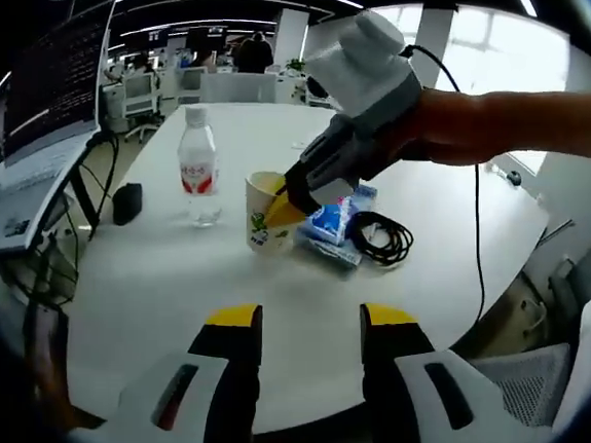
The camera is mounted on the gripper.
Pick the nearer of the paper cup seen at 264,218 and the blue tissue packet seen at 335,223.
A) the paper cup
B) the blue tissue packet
A
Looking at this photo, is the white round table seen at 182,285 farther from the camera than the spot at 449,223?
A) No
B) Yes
A
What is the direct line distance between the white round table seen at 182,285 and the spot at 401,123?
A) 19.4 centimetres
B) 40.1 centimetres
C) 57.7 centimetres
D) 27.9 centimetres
D
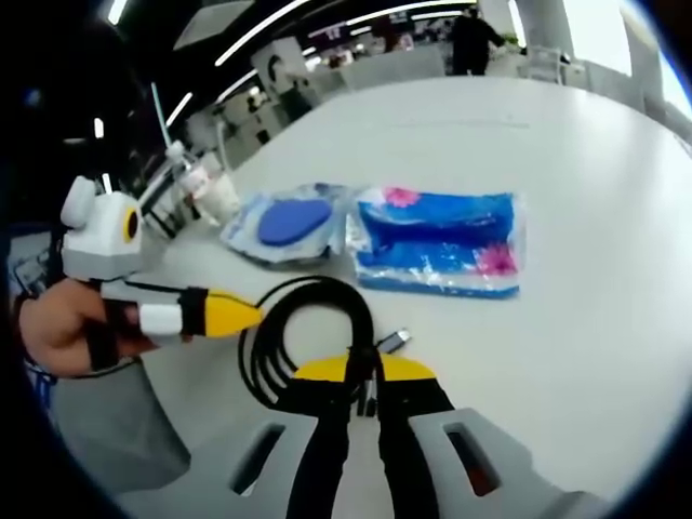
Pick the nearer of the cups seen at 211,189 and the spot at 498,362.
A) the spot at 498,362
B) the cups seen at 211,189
A
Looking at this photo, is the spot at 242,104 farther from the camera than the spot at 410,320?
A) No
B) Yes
B
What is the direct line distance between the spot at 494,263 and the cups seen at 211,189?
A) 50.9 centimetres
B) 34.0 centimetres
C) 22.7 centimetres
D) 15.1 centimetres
B
